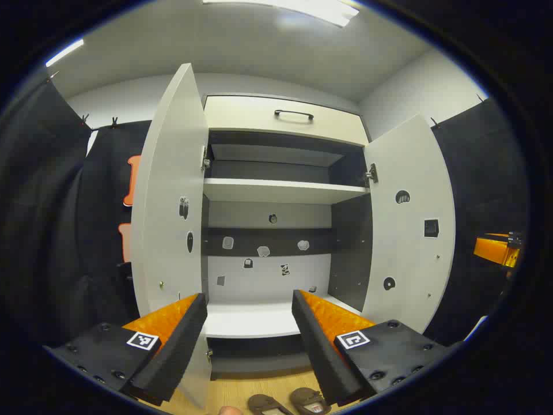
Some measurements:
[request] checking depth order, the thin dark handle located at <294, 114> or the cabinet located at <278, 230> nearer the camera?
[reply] It's the thin dark handle.
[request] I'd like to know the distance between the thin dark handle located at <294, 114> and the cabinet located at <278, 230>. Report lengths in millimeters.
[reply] I get 473 millimetres.
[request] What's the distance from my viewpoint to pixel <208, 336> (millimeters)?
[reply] Its depth is about 357 millimetres.
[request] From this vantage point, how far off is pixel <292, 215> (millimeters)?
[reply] Looks like 717 millimetres.
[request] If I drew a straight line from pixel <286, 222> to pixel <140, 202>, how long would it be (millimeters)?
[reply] Around 603 millimetres.
